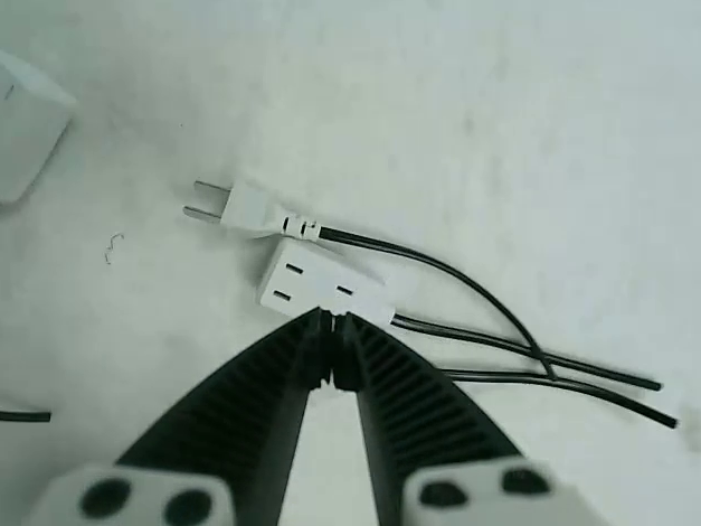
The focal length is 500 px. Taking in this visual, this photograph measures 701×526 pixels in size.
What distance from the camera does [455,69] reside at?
20.8cm

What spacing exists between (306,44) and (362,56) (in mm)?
23

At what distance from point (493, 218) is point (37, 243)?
0.196 metres

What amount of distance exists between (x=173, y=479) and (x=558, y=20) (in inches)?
8.54

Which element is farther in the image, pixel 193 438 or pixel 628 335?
pixel 628 335

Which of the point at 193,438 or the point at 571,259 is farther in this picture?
the point at 571,259

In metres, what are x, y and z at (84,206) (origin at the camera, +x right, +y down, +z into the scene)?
(-0.112, -0.024, 0.215)

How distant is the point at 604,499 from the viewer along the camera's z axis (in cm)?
24.6

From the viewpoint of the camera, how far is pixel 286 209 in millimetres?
210

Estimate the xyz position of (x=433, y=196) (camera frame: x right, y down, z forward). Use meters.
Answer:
(0.036, -0.029, 0.217)

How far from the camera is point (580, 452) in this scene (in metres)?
0.241

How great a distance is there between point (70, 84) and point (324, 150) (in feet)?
0.345

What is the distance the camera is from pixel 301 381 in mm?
114

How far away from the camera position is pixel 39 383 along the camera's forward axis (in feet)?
0.746

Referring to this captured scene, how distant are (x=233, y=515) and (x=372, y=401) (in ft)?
0.119

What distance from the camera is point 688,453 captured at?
0.243 m

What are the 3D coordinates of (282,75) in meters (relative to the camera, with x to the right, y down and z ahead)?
(-0.028, -0.077, 0.208)

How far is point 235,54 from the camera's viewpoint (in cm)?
20.6

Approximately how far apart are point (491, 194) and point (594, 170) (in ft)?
0.152

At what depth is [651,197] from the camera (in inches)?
8.68

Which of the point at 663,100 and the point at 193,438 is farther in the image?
the point at 663,100
